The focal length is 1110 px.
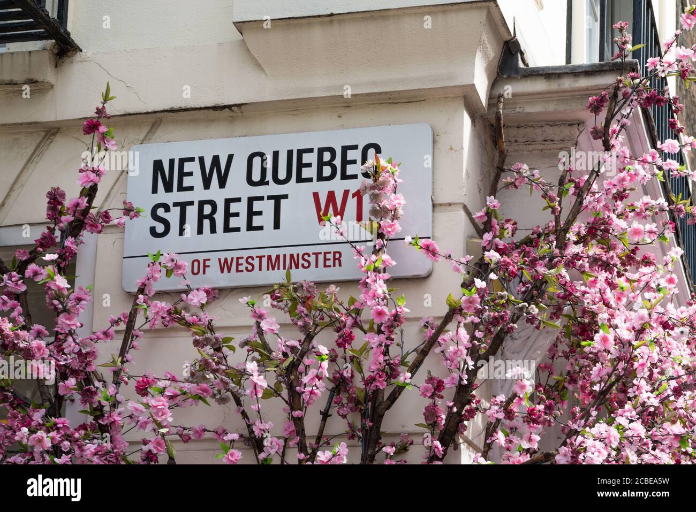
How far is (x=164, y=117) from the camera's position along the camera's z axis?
5930mm

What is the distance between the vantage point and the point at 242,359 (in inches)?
215

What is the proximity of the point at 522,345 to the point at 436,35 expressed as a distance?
164cm

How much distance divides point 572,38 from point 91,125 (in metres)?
3.57

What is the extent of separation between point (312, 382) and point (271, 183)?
3.86ft

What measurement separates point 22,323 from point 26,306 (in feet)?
0.73

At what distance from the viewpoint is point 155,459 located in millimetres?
5148

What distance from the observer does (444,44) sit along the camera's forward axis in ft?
18.1

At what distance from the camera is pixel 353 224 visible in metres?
5.42

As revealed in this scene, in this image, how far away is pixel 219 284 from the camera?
5.56 m

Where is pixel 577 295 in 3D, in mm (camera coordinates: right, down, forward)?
(1083, 187, 5234)

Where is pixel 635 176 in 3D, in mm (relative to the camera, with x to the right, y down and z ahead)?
(1413, -389, 5445)

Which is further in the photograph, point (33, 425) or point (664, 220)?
point (664, 220)

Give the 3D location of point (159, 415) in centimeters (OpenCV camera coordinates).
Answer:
(-85, 72, 499)

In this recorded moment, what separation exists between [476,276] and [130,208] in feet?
5.73

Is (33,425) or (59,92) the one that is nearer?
(33,425)

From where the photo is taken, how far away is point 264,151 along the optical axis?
5.71 metres

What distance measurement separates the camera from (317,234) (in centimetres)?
548

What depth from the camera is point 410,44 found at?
18.2 feet

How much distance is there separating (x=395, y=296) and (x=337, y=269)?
1.06ft
